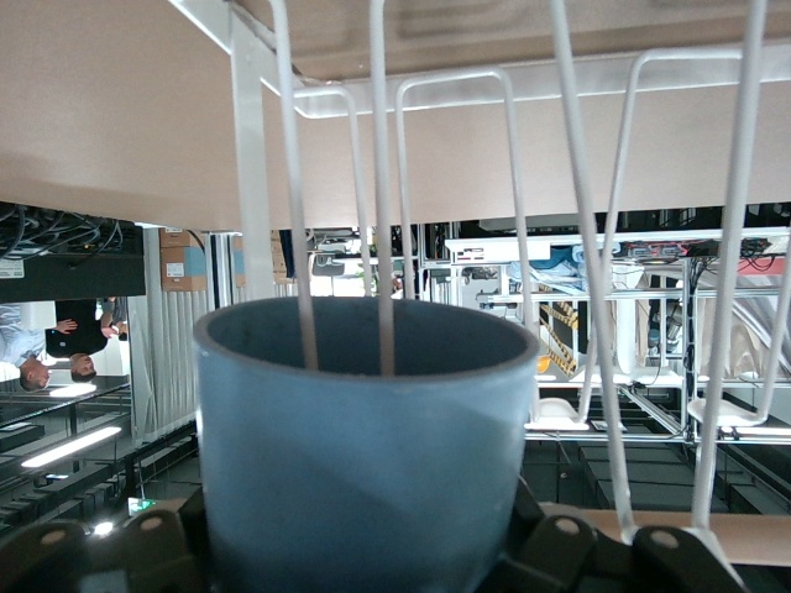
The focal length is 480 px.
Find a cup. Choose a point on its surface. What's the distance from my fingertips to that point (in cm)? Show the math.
Where the fingertips would meet: at (369, 482), depth ~ 16.4 cm
Cup: at (355, 481), depth ~ 8.4 cm
Ahead = object depth - fingertip depth = 8.4 - 16.4 = -8.0 cm
Right of the fingertips ~ 0.3 cm
Down from the fingertips ~ -3.1 cm
Distance = sqrt(ahead**2 + right**2 + down**2) = sqrt((-8.0)**2 + 0.3**2 + (-3.1)**2) = 8.6 cm
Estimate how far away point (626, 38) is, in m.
0.181
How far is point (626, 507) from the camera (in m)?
0.145
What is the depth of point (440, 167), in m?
0.407
